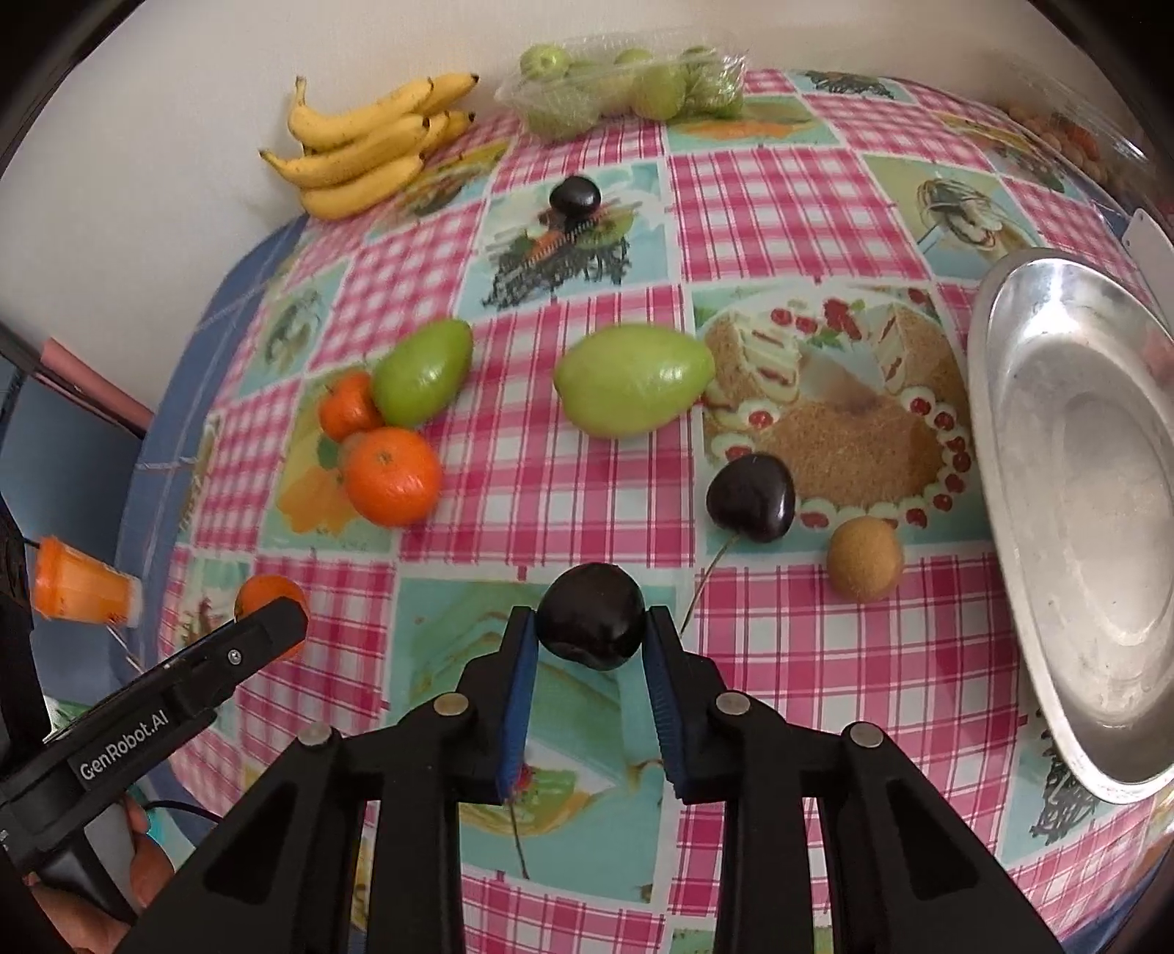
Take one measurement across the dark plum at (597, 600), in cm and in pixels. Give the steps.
Physical span ≈ 2.8 cm
Opposite edges: (576, 661), (610, 564)
Span in pixels = √((610 - 576)² + (661 - 564)²) = 103 px
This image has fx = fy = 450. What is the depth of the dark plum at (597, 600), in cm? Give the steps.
Depth = focal length · physical span / span in pixels = 450 · 2.8 / 103 = 12.2 cm
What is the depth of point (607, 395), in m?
0.142
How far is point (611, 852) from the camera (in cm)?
11.9
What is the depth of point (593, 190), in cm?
20.6
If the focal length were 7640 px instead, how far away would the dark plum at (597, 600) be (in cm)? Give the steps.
Depth = focal length · physical span / span in pixels = 7640 · 2.8 / 103 = 207.7 cm
